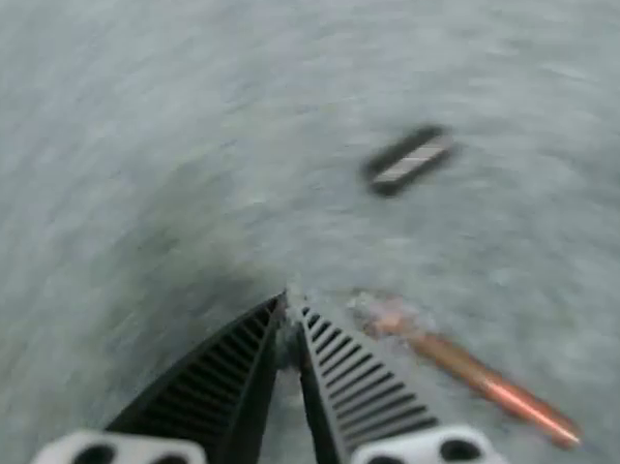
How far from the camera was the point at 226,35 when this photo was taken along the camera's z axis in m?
0.264

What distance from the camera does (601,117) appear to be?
187 mm

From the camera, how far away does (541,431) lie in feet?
0.479

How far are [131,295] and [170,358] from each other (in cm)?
3.7

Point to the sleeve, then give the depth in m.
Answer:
(409,160), 0.198 m

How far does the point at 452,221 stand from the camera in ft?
0.603

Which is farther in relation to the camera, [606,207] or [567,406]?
[606,207]

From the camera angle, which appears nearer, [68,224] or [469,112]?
[469,112]

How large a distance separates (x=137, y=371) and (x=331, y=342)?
0.113m

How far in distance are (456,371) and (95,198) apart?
187 millimetres

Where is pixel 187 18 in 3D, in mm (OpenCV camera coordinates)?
(-72, -127, 278)

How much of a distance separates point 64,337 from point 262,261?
3.74 inches

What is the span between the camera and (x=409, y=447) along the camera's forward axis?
7.6cm

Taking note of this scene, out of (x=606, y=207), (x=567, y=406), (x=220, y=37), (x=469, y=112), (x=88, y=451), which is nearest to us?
(x=88, y=451)

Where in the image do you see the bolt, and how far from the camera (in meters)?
(469,371), 0.155 meters

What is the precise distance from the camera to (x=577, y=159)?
0.182 m

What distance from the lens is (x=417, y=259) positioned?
0.181m

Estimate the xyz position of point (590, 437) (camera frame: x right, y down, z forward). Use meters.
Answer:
(0.086, 0.063, 0.144)

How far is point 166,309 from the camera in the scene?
19.9 cm
